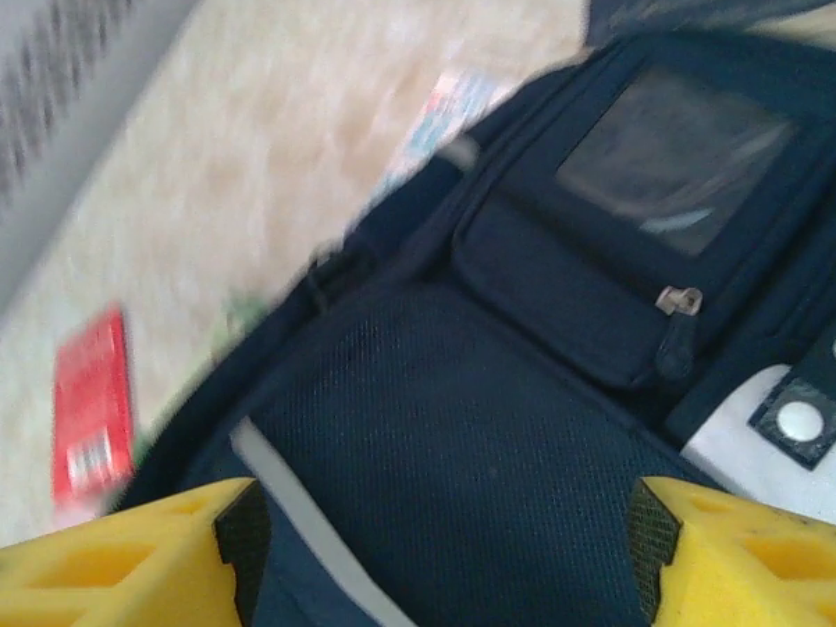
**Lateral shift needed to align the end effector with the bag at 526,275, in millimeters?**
34 to the right

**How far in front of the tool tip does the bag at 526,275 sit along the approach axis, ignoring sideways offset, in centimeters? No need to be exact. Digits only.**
14

